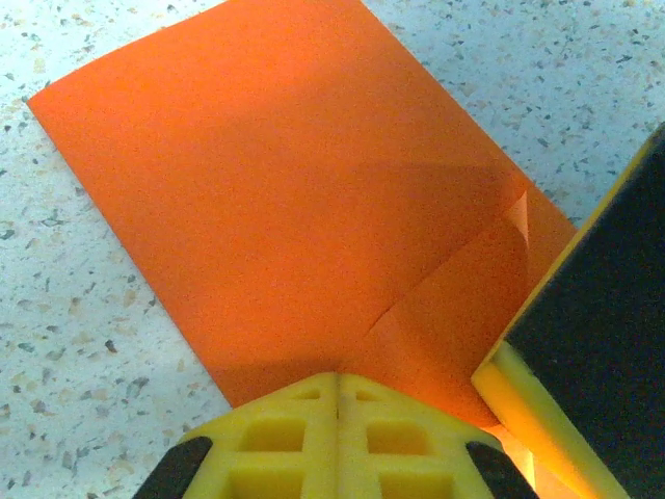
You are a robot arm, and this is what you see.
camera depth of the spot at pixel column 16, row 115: 4.5 inches
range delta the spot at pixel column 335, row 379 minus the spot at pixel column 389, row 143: -1.1 inches
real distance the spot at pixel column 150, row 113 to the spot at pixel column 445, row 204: 3.4 inches
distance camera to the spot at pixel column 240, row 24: 4.9 inches
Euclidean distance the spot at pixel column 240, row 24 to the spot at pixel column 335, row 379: 4.3 inches
